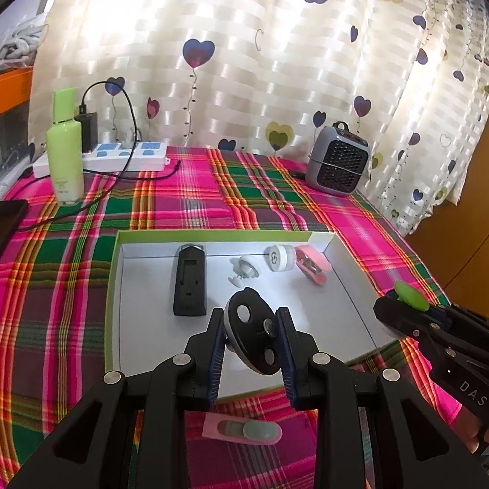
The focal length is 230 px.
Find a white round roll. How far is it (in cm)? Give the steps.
Location: (279, 258)
Endpoints: (268, 259), (296, 256)
Size in the image = sqrt((296 - 268)**2 + (259 - 256)**2) = 28 px
Actual size ~ 3.0 cm
Depth = focal length * actual size / size in the image = 230 * 3.0 / 28 = 24.6 cm
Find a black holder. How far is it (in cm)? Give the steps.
Location: (190, 284)
Endpoints: (174, 280), (206, 280)
Size in the image = 206 - 174 = 32 px
Actual size ~ 2.7 cm
Depth = focal length * actual size / size in the image = 230 * 2.7 / 32 = 19.4 cm
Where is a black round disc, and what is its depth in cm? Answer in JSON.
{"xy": [252, 331], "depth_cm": 10.5}
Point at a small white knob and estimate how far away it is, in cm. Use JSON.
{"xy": [245, 269], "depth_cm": 21.7}
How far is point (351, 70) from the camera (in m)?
0.418
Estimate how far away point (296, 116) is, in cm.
48.4
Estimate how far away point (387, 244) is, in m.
0.369
